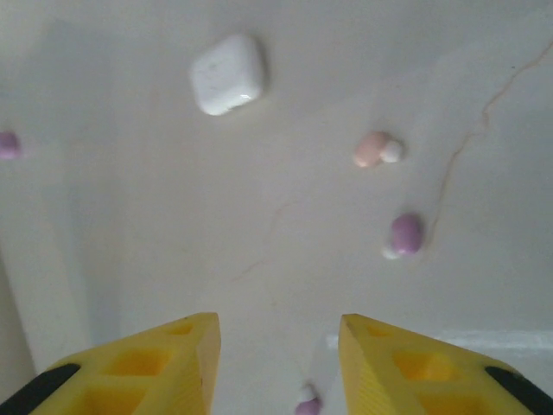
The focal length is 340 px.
Operator: Would the pink earbud near (371, 149) go between two walls 0.06 metres apart? Write 1 for yes and 0 for no.
Robot: 1
Operator: Does the purple earbud near (405, 233) measure less than 0.04 metres from side to side? Write 1 for yes and 0 for no.
Robot: 1
Operator: Find the real distance, not the image one, between the purple earbud near (405, 233) and the pink earbud near (371, 149).
Robot: Straight line: 0.051 metres.
